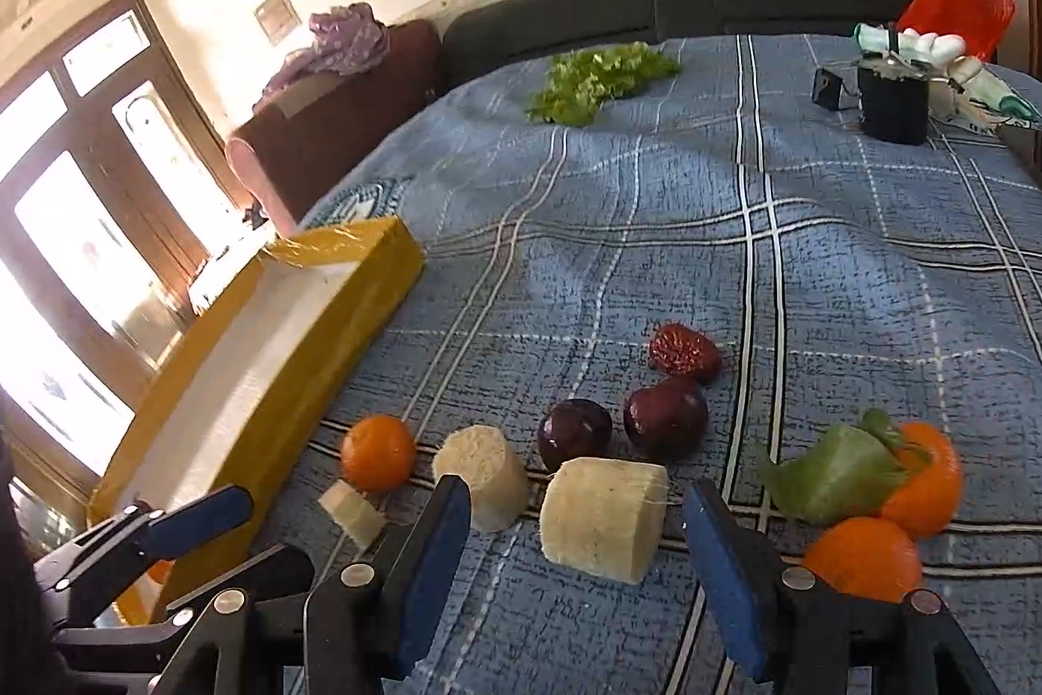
1. From the pale chunk at (604, 518), in which camera directions and by how much does the green leaf at (835, 473) lie? Left/right, up/down, forward/back please.
(1) 2.6 in to the right, then 0.4 in up, then 0.2 in back (2) 2.6 in to the left, then 0.4 in up, then 0.2 in back
1
2. Does the pale chunk have a width larger than 0.7 in?
(1) Yes (2) No
1
